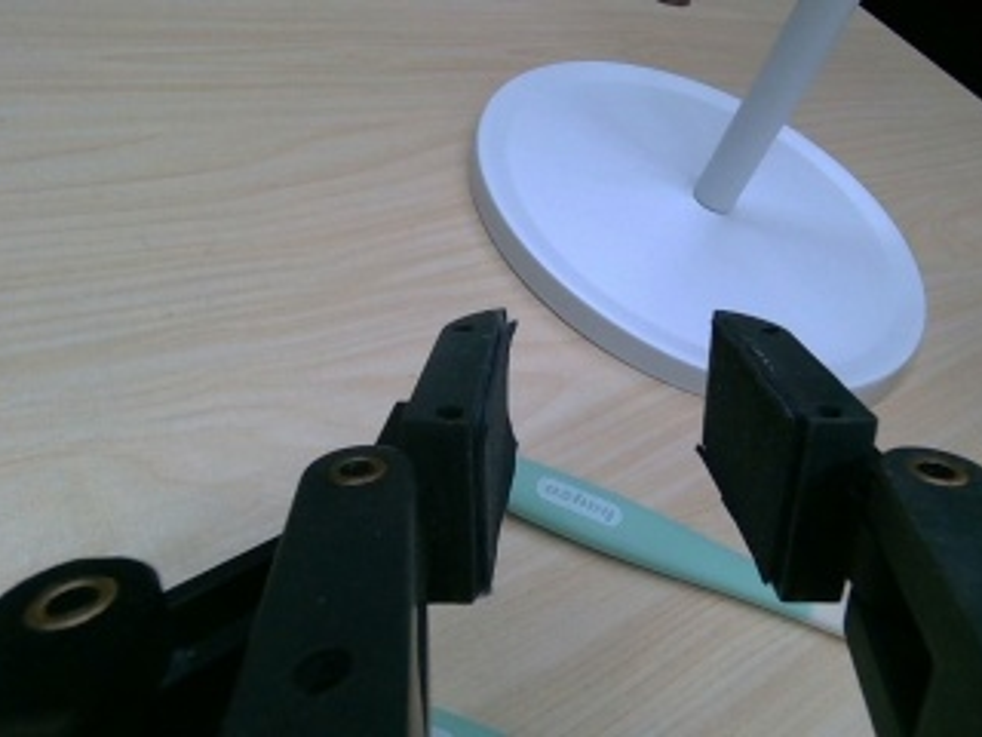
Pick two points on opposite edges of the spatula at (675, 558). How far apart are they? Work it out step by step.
Actual size ~ 1.4 cm
Edges: (668, 576), (688, 528)
Size in pixels = sqrt((688 - 668)**2 + (576 - 528)**2) = 52 px
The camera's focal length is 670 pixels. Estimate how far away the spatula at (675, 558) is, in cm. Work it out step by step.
Distance from the camera = focal length * actual size / size in pixels = 670 * 1.4 / 52 = 18.0 cm
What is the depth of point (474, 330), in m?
0.102
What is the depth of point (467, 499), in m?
0.080
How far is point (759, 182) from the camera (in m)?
0.314
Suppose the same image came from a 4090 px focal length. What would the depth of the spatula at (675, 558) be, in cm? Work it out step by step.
Distance from the camera = focal length * actual size / size in pixels = 4090 * 1.4 / 52 = 110.1 cm
